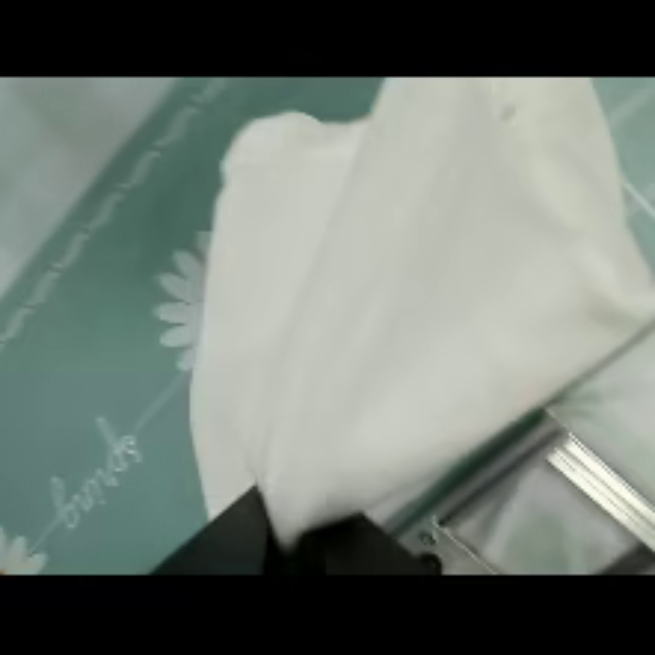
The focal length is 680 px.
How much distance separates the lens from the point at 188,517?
0.52 metres

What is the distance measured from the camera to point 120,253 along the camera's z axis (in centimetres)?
46.9

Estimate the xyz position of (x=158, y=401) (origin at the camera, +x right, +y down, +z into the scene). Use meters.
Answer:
(-0.125, 0.055, 0.494)

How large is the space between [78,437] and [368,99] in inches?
12.64

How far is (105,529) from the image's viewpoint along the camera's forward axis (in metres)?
0.52

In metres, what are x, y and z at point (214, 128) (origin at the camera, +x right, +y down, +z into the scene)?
(-0.073, -0.128, 0.442)

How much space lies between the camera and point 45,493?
20.54 inches

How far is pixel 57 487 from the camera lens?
1.705ft

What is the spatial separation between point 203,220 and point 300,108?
0.10 m

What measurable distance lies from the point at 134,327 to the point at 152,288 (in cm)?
3.2

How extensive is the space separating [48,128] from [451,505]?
0.38m

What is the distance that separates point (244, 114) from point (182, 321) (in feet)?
0.48

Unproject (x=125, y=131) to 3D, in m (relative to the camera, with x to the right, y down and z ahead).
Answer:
(-0.133, -0.130, 0.449)

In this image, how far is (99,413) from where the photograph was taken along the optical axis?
1.643ft

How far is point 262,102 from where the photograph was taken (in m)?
0.44

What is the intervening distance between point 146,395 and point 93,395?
4.2 cm

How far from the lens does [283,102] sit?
17.10 inches

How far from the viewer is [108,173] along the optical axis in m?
0.46
